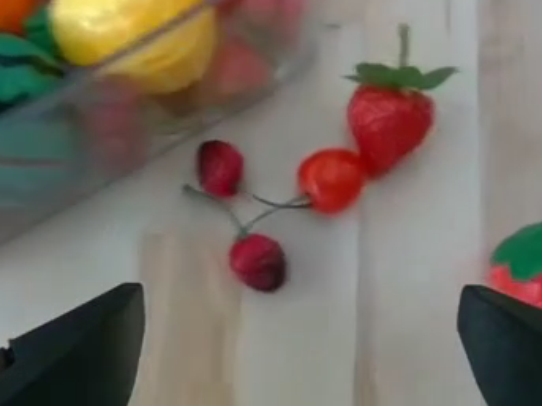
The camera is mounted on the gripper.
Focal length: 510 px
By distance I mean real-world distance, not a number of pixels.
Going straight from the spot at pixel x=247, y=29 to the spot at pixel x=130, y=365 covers 15 centimetres.
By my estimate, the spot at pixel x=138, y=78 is 18 centimetres from the camera.
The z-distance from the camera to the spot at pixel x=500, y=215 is 20 centimetres.
